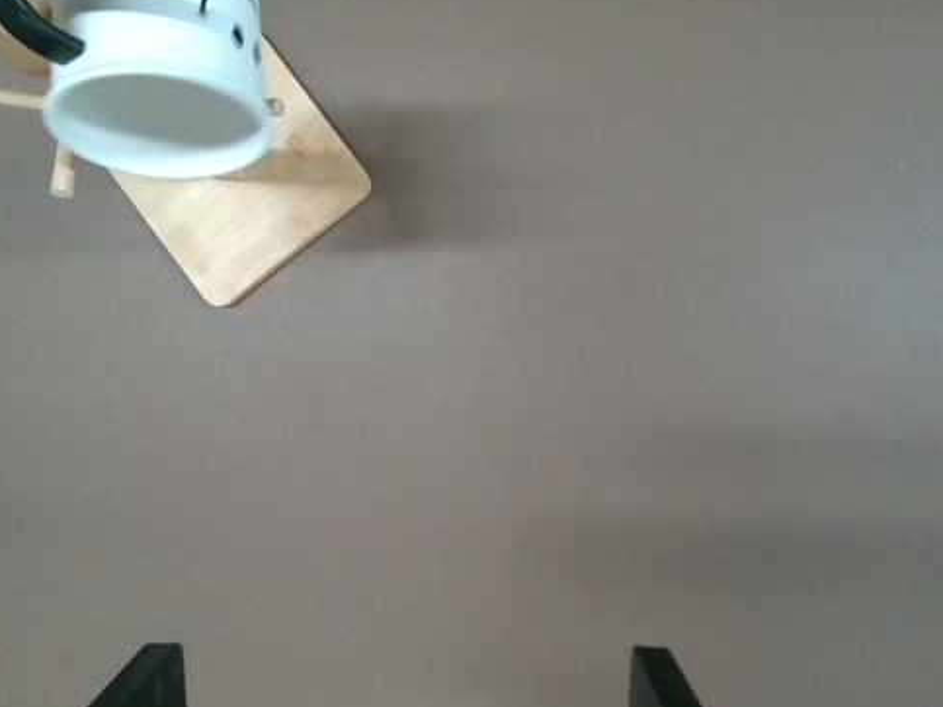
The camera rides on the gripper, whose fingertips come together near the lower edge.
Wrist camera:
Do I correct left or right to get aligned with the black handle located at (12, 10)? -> Left.
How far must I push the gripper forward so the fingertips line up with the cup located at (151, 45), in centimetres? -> 14.7 centimetres.
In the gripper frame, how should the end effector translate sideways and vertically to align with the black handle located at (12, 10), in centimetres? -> 15.3 centimetres left; 19.5 centimetres up.
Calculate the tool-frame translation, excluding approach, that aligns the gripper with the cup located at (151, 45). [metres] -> 0.109 metres left; 0.189 metres up.
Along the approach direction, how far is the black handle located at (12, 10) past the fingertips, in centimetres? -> 12.9 centimetres.
